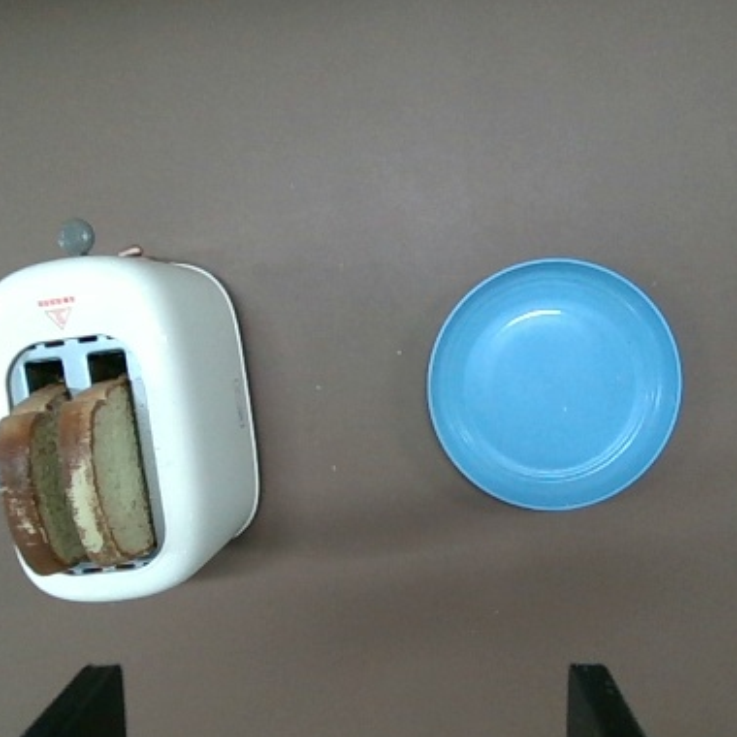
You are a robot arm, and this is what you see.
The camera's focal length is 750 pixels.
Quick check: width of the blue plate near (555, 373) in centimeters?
Approx. 19.7 centimeters.
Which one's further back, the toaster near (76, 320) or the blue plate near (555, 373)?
The blue plate.
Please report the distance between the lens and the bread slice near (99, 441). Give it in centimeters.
Approx. 42.5 centimeters.
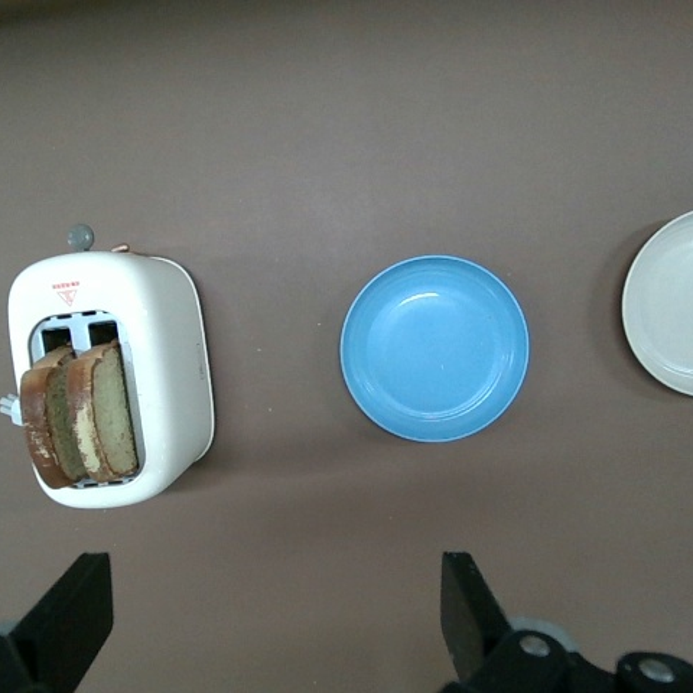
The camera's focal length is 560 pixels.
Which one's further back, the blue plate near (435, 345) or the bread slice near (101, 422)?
The blue plate.
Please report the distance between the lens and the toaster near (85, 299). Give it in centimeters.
Approx. 46.5 centimeters.
